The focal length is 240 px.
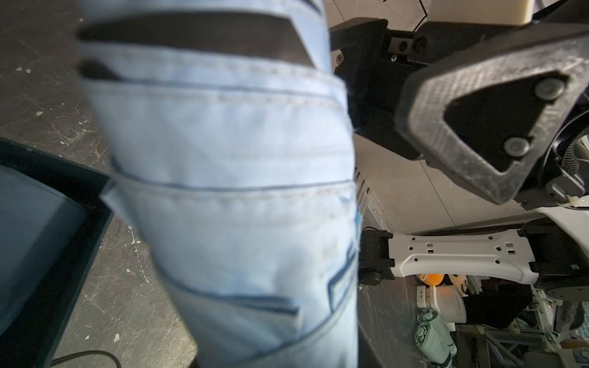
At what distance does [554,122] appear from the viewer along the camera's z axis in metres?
0.086

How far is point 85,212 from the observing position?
0.470ft

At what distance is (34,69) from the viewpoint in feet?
0.907

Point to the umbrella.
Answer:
[233, 184]

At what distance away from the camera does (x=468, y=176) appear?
9.3cm

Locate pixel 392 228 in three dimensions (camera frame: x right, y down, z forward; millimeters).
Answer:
(330, 138, 856)

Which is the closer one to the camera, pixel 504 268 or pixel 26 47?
pixel 26 47

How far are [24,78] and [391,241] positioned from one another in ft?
1.864

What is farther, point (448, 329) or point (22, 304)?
point (22, 304)

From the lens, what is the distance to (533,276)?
356 millimetres

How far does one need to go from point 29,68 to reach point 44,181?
0.261 meters

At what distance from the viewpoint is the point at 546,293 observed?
0.356m

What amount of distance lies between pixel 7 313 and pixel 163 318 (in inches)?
3.52

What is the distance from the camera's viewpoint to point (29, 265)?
0.120 meters

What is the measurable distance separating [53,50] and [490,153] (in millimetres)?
460

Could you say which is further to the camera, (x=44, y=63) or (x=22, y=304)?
(x=44, y=63)

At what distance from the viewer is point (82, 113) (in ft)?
0.989

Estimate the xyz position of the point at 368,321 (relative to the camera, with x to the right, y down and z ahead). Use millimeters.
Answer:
(176, 305, 616)
